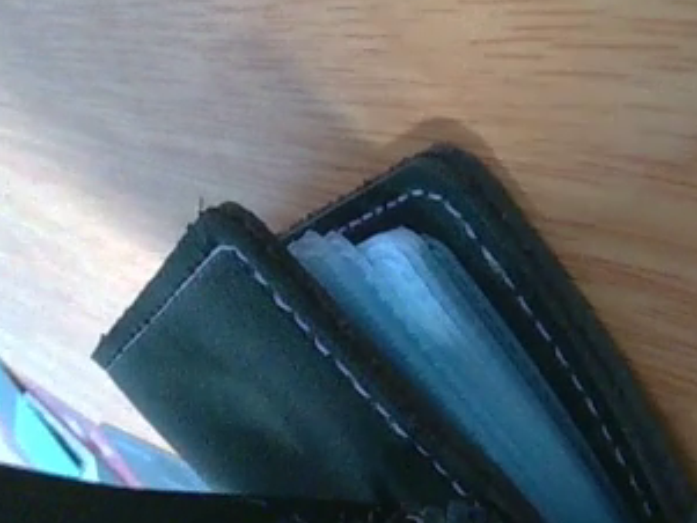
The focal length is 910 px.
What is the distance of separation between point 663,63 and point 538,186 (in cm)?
1.9

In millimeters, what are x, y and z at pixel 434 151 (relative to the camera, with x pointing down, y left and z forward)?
(-10, -8, 83)

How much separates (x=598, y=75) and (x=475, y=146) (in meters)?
0.02

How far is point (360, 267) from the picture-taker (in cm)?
9.7

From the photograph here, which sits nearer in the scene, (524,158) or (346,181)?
(524,158)

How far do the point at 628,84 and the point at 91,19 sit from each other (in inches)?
2.94

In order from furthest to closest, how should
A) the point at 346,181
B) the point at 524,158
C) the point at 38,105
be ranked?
the point at 38,105 → the point at 346,181 → the point at 524,158

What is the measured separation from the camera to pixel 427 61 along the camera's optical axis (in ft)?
0.25

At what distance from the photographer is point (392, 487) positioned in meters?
0.10

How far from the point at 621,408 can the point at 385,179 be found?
31mm

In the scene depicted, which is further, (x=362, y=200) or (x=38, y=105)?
(x=38, y=105)

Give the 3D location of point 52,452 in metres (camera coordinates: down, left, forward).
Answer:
(0.070, 0.108, 0.349)

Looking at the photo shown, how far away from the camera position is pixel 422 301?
0.09m

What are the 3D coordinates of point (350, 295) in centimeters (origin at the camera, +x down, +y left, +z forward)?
(0.4, 0.0, 10.0)

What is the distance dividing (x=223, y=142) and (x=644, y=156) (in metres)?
0.06

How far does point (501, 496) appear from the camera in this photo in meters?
0.10

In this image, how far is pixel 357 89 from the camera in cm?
8.6

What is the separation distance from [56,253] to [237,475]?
0.08 m

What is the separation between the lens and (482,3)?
0.225 feet

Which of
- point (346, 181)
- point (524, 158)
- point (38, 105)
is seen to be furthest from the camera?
point (38, 105)

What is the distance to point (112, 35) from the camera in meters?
0.11

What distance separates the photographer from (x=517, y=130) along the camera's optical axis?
7.5cm

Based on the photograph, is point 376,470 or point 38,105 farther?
point 38,105
